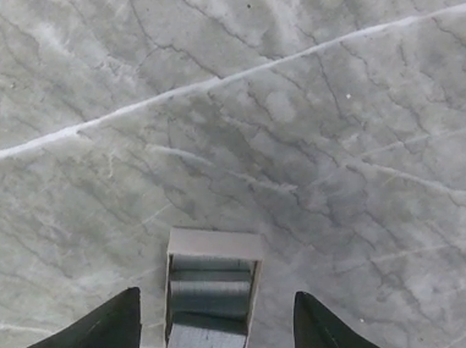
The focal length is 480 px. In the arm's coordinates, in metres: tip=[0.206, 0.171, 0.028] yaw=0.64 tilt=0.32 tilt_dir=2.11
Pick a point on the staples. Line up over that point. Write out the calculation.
Staples: at (212, 316)
Going straight down, the gripper lands at: (214, 284)
Gap right in the image ≈ -0.001 m
Gap up in the image ≈ -0.015 m
Image right, in the arm's axes = (cos(yaw), sin(yaw)) = (cos(0.64), sin(0.64)) = (0.802, 0.597)
Image up, in the arm's axes = (-sin(yaw), cos(yaw)) = (-0.597, 0.802)
Move = gap right · image right + gap up · image up = -0.001 · (0.802, 0.597) + (-0.015) · (-0.597, 0.802) = (0.008, -0.013) m
Goal = tip + move = (0.206, 0.171) + (0.008, -0.013) = (0.214, 0.158) m
Distance to move = √(0.008² + (-0.013)²) = 0.015 m
Lined up to begin with (within 0.02 m)? 0.015 < 0.02, so yes
